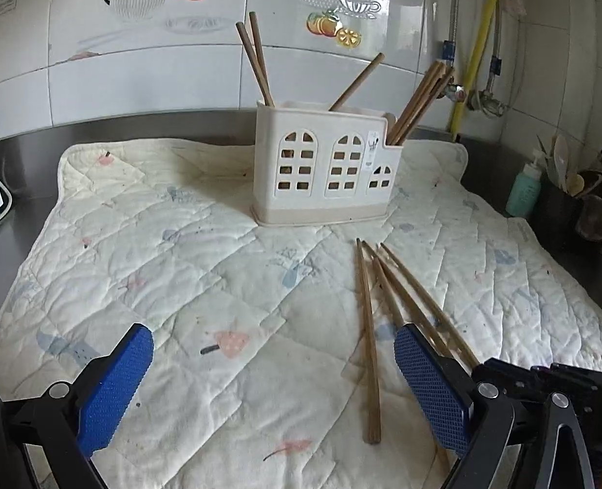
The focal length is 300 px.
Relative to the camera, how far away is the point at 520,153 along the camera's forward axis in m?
0.578

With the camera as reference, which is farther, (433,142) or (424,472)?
(433,142)

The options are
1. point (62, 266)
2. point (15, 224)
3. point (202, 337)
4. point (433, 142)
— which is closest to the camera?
point (202, 337)

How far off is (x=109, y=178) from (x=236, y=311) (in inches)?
12.91

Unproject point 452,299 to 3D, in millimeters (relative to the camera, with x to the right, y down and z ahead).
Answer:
(161, 58, 287)

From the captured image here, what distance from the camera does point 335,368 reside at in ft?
0.683

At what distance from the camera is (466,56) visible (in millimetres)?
483

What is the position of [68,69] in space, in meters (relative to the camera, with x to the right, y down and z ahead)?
(-0.362, -0.281, 0.307)

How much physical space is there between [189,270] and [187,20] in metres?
0.375

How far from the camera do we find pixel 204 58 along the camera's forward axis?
1.251 ft

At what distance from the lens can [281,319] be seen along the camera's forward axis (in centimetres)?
24.2

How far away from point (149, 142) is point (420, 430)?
481mm

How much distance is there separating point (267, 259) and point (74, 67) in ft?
1.424

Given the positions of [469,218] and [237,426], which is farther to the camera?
[469,218]

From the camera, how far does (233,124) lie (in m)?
0.434

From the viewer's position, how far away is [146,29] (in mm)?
323

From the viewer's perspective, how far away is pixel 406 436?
0.536 feet

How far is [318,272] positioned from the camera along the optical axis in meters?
0.299

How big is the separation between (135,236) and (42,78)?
34.8 cm

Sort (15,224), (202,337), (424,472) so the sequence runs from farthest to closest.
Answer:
(15,224)
(202,337)
(424,472)

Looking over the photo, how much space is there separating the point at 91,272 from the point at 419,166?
1.902 feet

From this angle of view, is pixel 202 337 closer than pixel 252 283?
Yes

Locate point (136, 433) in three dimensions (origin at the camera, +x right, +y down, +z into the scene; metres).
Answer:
(-0.098, 0.119, 0.138)
